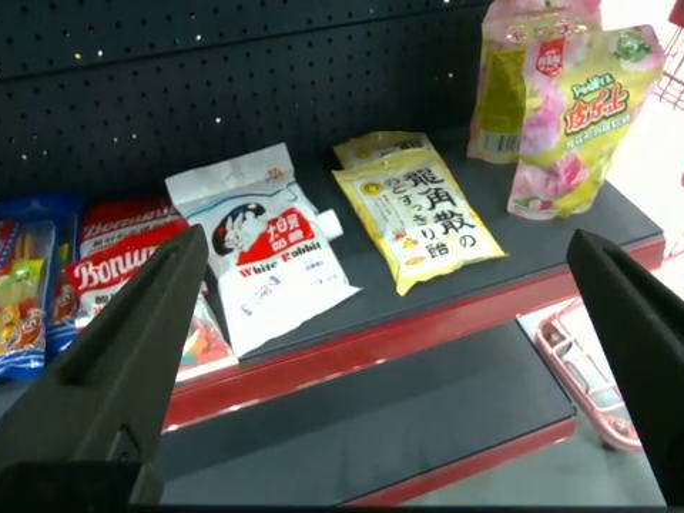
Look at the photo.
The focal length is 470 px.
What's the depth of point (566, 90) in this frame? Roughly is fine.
46 cm
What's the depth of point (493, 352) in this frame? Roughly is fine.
86 cm
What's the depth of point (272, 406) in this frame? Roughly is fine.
80 cm
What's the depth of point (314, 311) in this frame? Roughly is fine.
46 cm
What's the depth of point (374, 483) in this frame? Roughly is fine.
72 cm
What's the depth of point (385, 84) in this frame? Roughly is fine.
61 cm
